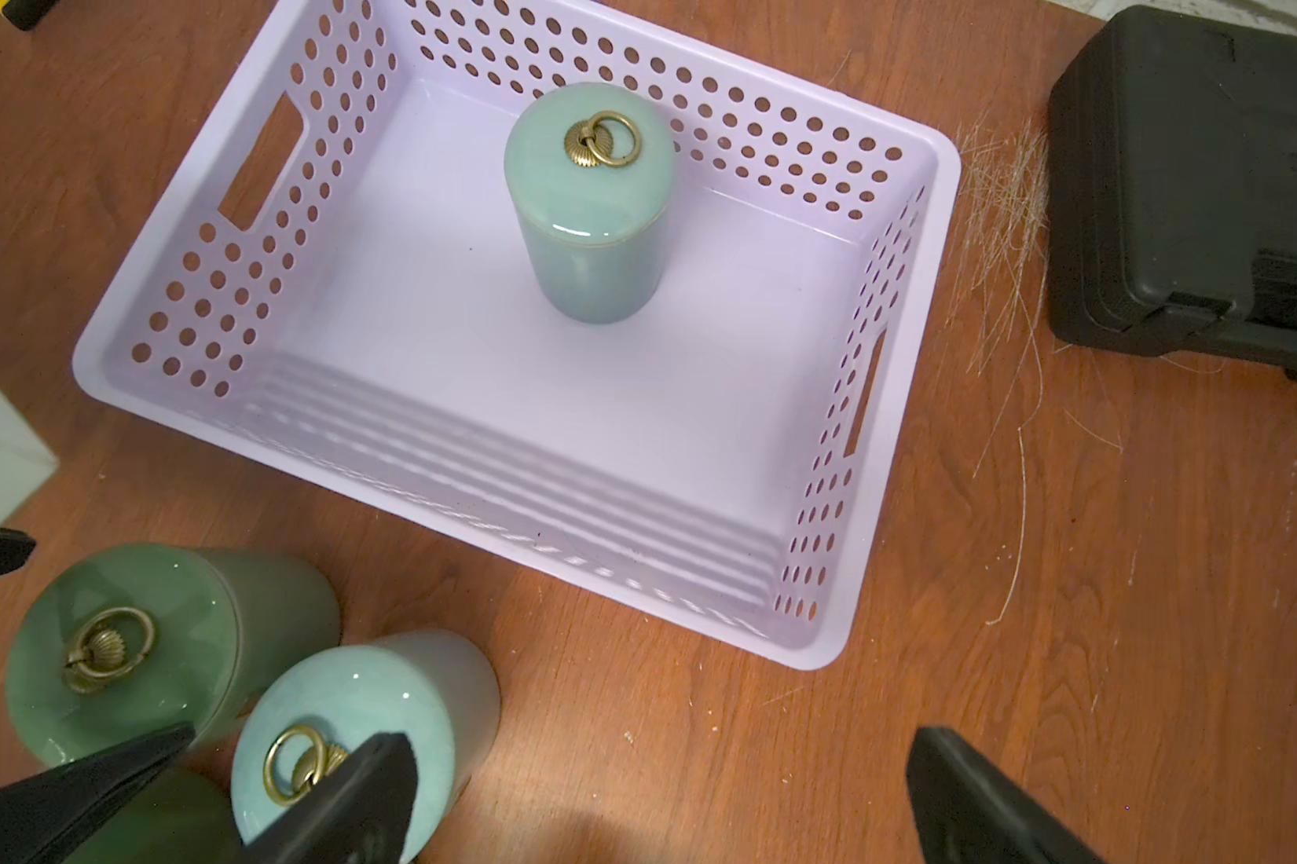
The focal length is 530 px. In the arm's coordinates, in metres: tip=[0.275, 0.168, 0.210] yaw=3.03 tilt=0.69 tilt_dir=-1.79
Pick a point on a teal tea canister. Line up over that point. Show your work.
Teal tea canister: at (588, 145)
Going straight down, the gripper lands at: (635, 649)
Gap right in the image: about -0.028 m
Gap up in the image: about 0.205 m
Image right, in the arm's axes = (cos(yaw), sin(yaw)) = (cos(3.03), sin(3.03)) = (-0.994, 0.111)
Image up, in the arm's axes = (-sin(yaw), cos(yaw)) = (-0.111, -0.994)
Move = gap right * image right + gap up * image up = -0.028 * (-0.994, 0.111) + 0.205 * (-0.111, -0.994) = (0.005, -0.207) m
New position = tip + move = (0.275, 0.168) + (0.005, -0.207) = (0.280, -0.039) m
Distance to move = sqrt(0.005^2 + (-0.207)^2) = 0.207 m
Lined up before the move (within 0.02 m)? 0.207 >= 0.02, so no
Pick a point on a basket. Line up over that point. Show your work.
Basket: at (661, 456)
Going straight down, the gripper lands at: (635, 649)
Gap right in the image: about 0.012 m
Gap up in the image: about 0.099 m
Image right, in the arm's axes = (cos(yaw), sin(yaw)) = (cos(3.03), sin(3.03)) = (-0.994, 0.111)
Image up, in the arm's axes = (-sin(yaw), cos(yaw)) = (-0.111, -0.994)
Move = gap right * image right + gap up * image up = 0.012 * (-0.994, 0.111) + 0.099 * (-0.111, -0.994) = (-0.023, -0.097) m
New position = tip + move = (0.275, 0.168) + (-0.023, -0.097) = (0.252, 0.071) m
Distance to move = sqrt((-0.023)^2 + (-0.097)^2) = 0.100 m
Lined up before the move (within 0.02 m)? 0.100 >= 0.02, so no
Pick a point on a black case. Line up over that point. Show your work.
Black case: at (1247, 151)
Going straight down, the gripper lands at: (635, 649)
Gap right in the image: about 0.341 m
Gap up in the image: about 0.259 m
Image right, in the arm's axes = (cos(yaw), sin(yaw)) = (cos(3.03), sin(3.03)) = (-0.994, 0.111)
Image up, in the arm's axes = (-sin(yaw), cos(yaw)) = (-0.111, -0.994)
Move = gap right * image right + gap up * image up = 0.341 * (-0.994, 0.111) + 0.259 * (-0.111, -0.994) = (-0.368, -0.220) m
New position = tip + move = (0.275, 0.168) + (-0.368, -0.220) = (-0.093, -0.052) m
Distance to move = sqrt((-0.368)^2 + (-0.220)^2) = 0.429 m
Lined up before the move (within 0.02 m)? 0.429 >= 0.02, so no
